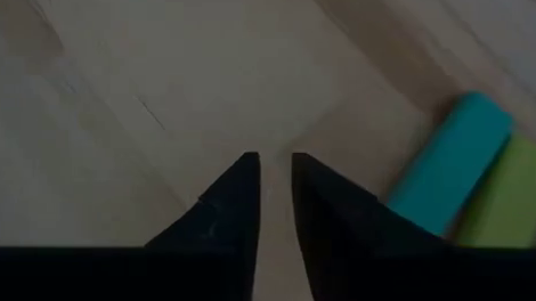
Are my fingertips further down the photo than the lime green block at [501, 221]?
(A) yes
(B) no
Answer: B
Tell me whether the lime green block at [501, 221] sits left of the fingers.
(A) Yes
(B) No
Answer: B
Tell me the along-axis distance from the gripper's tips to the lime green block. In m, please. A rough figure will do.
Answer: 0.03 m
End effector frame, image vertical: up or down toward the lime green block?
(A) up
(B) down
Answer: B
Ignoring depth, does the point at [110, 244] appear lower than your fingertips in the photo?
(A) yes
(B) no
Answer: A
